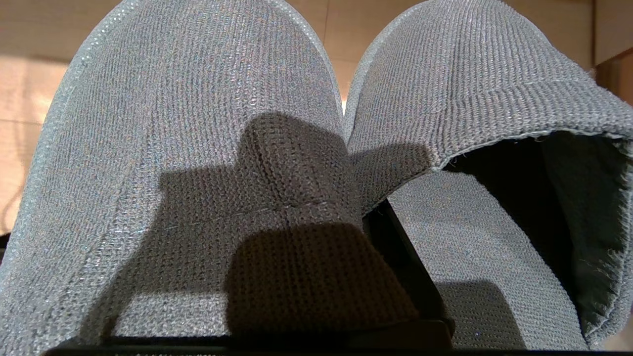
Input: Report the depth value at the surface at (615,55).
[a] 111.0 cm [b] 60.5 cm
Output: [b] 60.5 cm
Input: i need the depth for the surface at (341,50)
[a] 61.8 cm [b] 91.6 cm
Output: [a] 61.8 cm
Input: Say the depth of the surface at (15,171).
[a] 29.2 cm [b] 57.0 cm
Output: [b] 57.0 cm
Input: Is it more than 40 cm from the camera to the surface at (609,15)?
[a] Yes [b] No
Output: [a] Yes
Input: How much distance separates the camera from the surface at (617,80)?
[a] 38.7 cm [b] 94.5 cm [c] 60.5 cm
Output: [c] 60.5 cm
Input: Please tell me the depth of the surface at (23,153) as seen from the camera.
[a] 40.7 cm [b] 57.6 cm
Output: [b] 57.6 cm
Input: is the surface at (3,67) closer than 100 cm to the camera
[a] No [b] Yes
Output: [b] Yes
